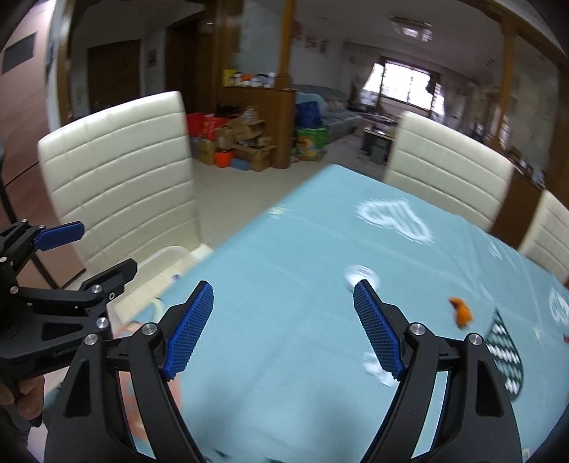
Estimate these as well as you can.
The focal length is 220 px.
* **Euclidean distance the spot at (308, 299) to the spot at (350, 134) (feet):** 14.4
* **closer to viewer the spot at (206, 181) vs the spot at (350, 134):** spot at (206, 181)
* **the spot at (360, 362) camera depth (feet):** 0.6
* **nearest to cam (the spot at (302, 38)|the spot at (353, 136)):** spot at (302, 38)
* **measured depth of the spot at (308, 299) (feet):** 0.8
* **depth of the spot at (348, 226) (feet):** 1.2
